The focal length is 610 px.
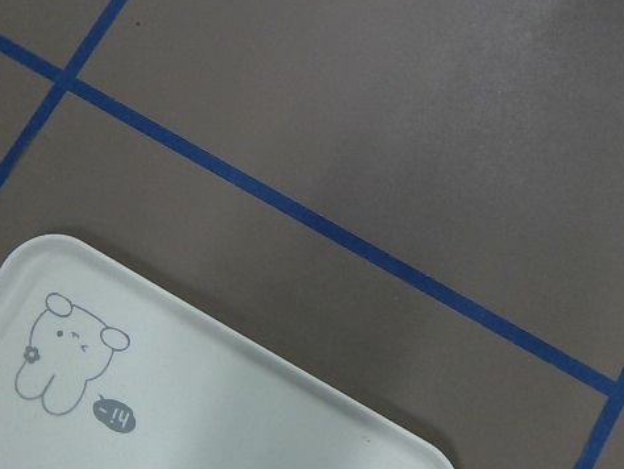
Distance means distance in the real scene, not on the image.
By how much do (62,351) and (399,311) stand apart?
208 millimetres

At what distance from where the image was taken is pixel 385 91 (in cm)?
39.1

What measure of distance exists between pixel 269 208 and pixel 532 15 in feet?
0.706

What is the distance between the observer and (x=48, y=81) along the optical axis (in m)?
0.406

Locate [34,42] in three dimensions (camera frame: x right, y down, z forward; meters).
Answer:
(-0.185, -0.128, 0.409)

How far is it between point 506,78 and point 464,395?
0.203 m

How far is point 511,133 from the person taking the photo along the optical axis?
0.383 meters

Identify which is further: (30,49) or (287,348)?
(30,49)

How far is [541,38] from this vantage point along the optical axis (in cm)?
38.8

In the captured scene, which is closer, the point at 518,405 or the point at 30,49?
the point at 518,405

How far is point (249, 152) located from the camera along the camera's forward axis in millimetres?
391

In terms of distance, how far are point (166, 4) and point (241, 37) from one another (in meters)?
0.056

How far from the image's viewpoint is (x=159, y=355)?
377 millimetres

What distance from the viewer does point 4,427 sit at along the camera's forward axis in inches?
14.85

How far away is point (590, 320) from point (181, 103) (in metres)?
0.292

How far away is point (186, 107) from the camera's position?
0.398 meters

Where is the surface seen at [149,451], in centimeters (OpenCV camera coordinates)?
(-9.7, 12.9, 37.1)

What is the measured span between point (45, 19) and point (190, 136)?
0.426 ft

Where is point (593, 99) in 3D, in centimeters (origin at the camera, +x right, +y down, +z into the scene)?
(18.1, -8.7, 38.2)

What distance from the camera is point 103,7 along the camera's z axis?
0.410 metres
